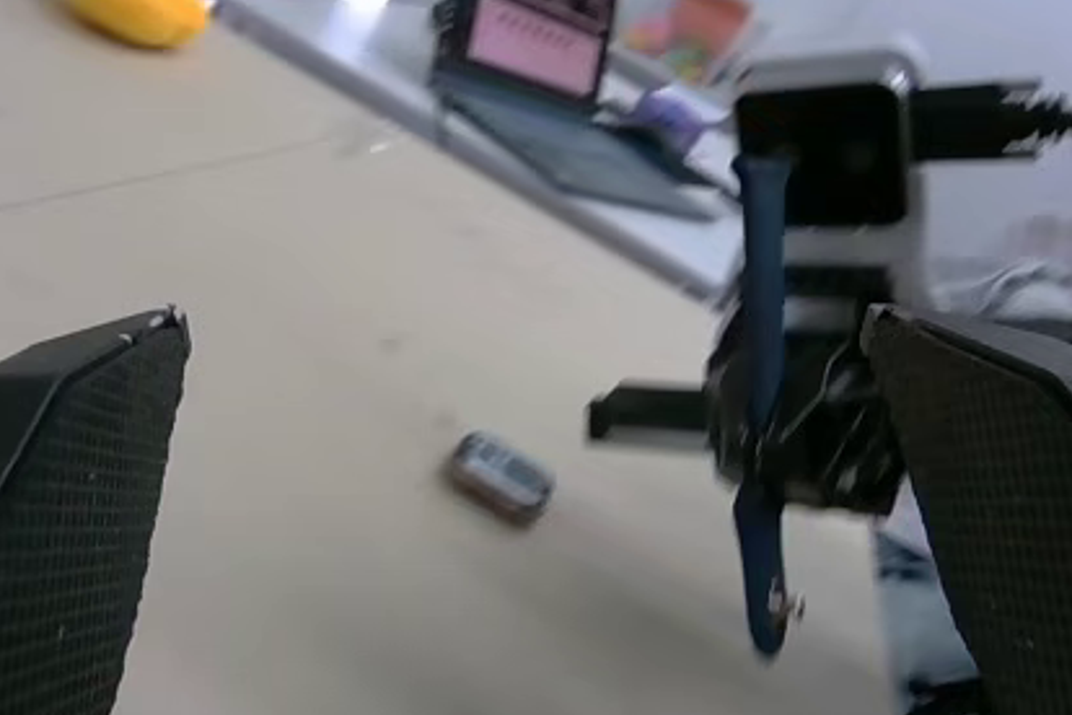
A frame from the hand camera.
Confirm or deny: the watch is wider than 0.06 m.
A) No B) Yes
A
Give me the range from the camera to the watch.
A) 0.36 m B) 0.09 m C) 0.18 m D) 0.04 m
A
